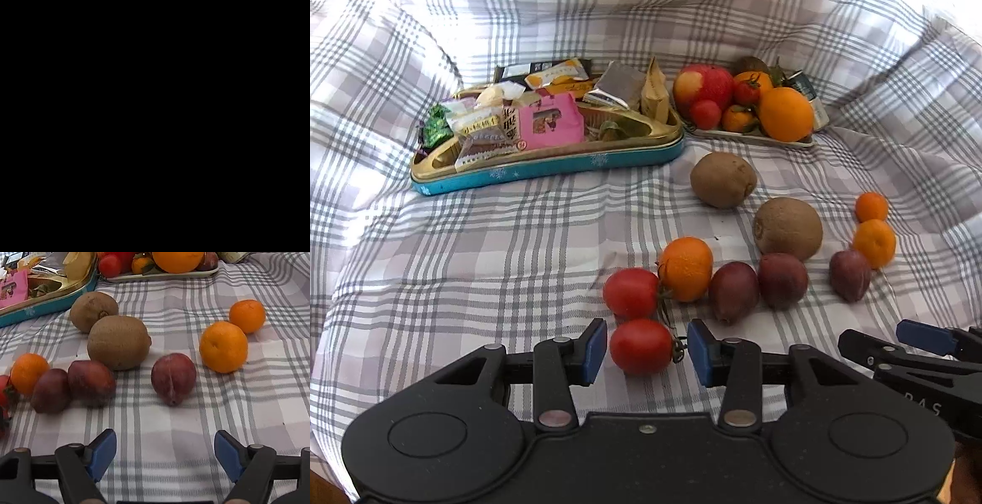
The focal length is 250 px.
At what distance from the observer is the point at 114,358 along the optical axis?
0.216 m

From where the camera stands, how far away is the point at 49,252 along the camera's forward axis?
0.411 m

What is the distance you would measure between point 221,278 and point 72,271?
0.216 m

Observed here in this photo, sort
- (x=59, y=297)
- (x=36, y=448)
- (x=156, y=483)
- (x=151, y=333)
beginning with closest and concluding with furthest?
(x=156, y=483) → (x=36, y=448) → (x=151, y=333) → (x=59, y=297)

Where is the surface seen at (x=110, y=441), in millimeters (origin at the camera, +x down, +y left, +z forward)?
(32, 23, 122)

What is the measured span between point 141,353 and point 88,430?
0.082 m

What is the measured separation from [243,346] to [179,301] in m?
0.134

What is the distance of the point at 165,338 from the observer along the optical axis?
0.262 metres

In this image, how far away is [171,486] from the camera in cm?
16.3

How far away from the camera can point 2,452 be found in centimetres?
19.5

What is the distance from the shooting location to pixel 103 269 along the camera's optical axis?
0.335 m

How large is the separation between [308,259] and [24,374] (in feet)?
1.122

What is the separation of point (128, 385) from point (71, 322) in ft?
0.383

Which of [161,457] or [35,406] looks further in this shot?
[35,406]

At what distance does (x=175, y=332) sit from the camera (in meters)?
0.266

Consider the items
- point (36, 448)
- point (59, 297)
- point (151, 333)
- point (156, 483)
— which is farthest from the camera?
point (59, 297)

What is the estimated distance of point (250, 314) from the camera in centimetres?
23.3

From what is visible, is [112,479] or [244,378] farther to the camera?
[244,378]

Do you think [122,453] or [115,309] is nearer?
[122,453]

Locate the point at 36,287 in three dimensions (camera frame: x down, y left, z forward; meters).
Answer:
(-0.138, 0.185, 0.336)

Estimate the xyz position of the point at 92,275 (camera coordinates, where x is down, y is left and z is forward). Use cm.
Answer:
(-15.3, 9.6, 34.5)

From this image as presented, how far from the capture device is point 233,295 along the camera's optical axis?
11.98 inches

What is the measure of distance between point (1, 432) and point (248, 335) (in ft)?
0.873
